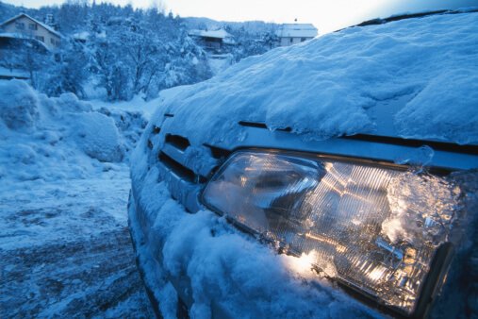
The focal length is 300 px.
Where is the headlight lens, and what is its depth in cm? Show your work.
Position in the image: (338, 217)
Opposite edges: (216, 174), (435, 251)
Span in pixels = sqrt((435 - 216)^2 + (251 - 174)^2) = 232 px
Physical span: about 35.0 cm
Distance = focal length * physical span / span in pixels = 300 * 35.0 / 232 = 45.3 cm
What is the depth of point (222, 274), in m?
0.459
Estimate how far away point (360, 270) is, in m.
0.449
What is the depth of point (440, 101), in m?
0.453
